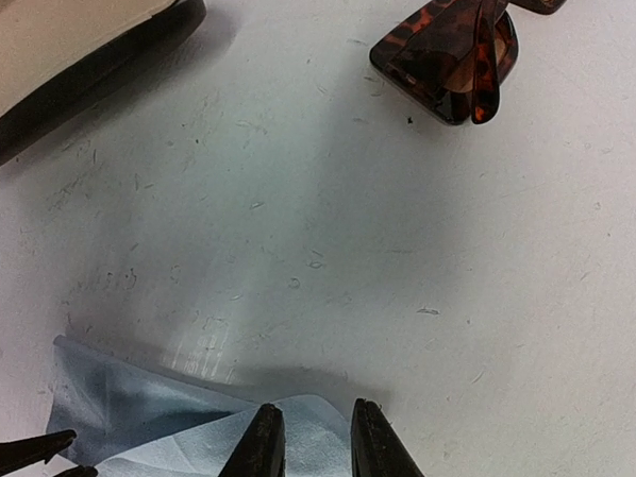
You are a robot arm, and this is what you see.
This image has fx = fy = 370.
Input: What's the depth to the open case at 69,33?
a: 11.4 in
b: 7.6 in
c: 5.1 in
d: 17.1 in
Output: c
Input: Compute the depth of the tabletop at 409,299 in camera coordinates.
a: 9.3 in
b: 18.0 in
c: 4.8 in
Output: c
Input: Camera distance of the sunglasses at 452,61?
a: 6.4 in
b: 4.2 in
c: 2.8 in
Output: b
